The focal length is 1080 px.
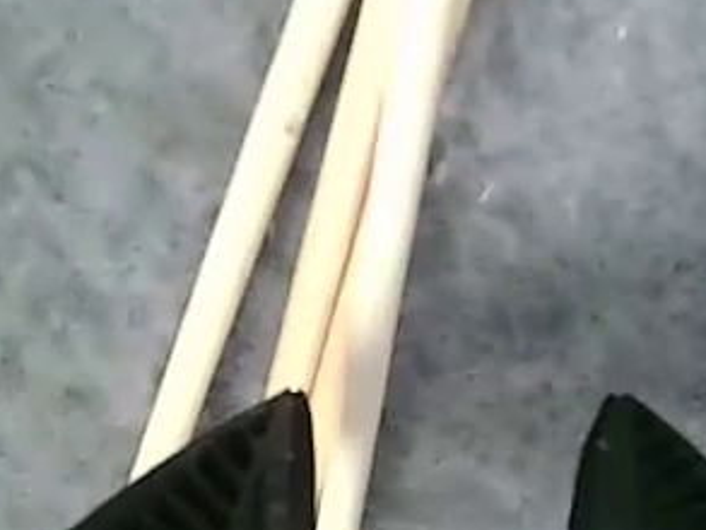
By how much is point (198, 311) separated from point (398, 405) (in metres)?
0.028

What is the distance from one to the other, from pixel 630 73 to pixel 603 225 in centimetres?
1.8

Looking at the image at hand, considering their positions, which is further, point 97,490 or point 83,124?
point 97,490

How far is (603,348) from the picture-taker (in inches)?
5.18

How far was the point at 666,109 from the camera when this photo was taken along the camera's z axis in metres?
0.118

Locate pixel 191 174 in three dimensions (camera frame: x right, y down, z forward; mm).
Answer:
(-18, -10, 125)

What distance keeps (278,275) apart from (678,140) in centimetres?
4.9

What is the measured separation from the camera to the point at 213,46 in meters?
0.118

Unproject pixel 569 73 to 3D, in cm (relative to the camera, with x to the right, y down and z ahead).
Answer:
(2.4, -2.1, 11.7)

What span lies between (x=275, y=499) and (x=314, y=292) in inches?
0.99

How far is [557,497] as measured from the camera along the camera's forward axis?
142 mm

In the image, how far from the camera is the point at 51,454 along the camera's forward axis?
144 millimetres

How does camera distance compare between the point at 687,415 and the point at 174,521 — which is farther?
the point at 687,415

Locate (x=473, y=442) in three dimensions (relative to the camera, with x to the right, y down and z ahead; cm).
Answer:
(1.5, 2.3, 13.9)

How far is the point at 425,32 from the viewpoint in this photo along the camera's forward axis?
0.357 ft

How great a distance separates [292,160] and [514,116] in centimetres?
2.5

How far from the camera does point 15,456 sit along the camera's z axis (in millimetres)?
144

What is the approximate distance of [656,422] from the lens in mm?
119

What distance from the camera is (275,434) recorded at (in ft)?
0.385

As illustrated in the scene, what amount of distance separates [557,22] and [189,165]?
0.144ft

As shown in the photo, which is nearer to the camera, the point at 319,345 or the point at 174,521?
the point at 174,521
